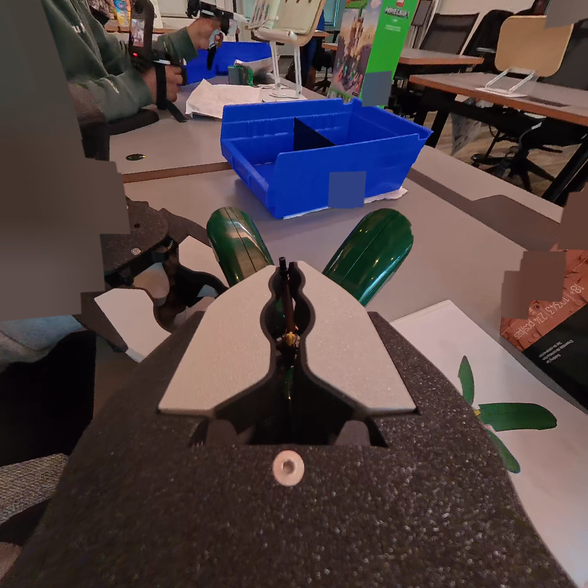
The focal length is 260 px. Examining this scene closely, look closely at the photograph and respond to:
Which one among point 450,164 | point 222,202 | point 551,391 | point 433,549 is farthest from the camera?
point 450,164

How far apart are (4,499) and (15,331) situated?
0.474ft

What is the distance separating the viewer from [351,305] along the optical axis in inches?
3.84

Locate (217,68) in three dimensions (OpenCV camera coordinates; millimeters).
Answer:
(-337, -991, 1112)

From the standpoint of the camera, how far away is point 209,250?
0.204 m

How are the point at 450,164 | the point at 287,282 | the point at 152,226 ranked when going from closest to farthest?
the point at 287,282 → the point at 152,226 → the point at 450,164

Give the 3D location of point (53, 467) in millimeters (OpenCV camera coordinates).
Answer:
(-226, 162, 244)

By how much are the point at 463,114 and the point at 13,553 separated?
2.375m

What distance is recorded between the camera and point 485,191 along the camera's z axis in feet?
1.690

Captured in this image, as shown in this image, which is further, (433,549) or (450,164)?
(450,164)

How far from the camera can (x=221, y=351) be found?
0.078m

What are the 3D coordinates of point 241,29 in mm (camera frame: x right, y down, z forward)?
(-342, -1721, 1642)

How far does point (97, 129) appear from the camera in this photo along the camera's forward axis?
127mm

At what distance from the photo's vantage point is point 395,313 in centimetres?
29.4

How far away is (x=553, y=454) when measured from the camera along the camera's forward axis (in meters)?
0.207

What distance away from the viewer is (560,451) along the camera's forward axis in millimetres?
209

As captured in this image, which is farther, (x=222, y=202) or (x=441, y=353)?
(x=222, y=202)

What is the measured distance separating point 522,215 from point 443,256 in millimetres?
230

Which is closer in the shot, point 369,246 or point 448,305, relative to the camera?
point 369,246

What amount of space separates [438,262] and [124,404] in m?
0.389

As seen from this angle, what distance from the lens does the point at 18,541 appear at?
0.688 feet

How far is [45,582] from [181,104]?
1.038 metres

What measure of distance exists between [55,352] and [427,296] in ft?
1.410
